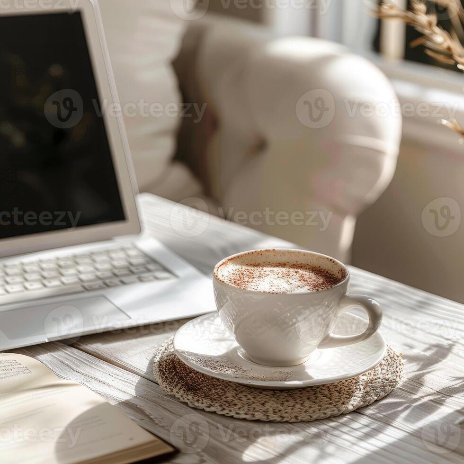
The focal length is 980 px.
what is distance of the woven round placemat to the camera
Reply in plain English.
The depth is 68.2 cm.
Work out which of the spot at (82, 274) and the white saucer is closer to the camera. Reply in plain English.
The white saucer, I think.
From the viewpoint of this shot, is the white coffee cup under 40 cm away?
No
